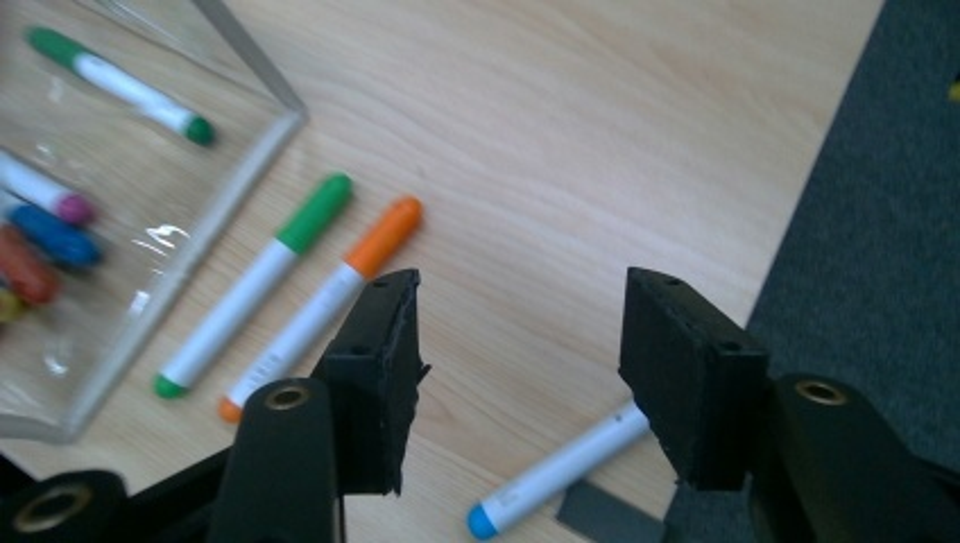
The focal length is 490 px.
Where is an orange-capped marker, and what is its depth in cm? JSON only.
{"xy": [397, 222], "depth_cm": 24.5}
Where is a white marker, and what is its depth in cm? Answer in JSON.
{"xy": [592, 449], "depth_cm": 21.5}
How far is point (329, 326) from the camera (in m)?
0.243
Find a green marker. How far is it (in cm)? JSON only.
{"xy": [297, 234], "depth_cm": 24.4}
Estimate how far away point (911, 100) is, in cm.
101.0
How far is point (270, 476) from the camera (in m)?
0.055
